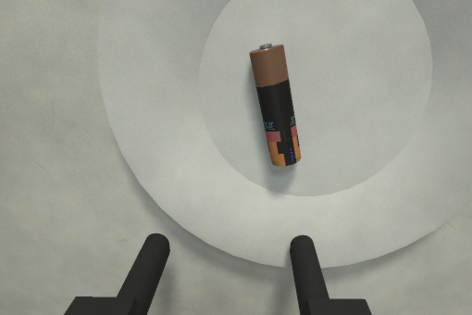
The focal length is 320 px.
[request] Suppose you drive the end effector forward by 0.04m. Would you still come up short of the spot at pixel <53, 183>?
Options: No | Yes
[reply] No
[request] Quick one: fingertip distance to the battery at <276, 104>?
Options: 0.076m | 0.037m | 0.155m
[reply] 0.076m
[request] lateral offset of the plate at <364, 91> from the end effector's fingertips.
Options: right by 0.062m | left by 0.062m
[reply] right by 0.062m
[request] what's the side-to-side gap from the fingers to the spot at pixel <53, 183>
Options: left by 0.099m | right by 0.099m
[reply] left by 0.099m
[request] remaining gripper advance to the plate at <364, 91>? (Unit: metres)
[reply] 0.011m
